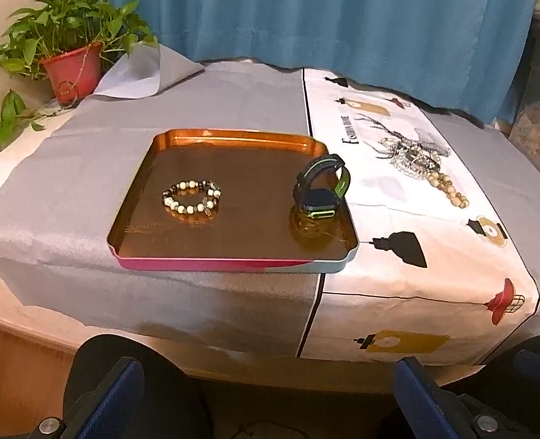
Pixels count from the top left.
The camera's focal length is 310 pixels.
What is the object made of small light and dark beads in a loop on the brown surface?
A beaded bracelet
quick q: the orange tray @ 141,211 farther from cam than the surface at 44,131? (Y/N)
N
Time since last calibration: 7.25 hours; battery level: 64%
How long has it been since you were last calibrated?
7.25 hours
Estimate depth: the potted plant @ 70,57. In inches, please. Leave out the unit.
19.8
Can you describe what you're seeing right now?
A tray holding a bracelet and a dark curved band sits on a cloth-covered table, with a leafy plant in a red pot, a patterned runner, some jewellery and a blue curtain behind.
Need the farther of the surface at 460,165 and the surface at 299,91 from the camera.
surface at 299,91
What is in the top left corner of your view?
A potted plant
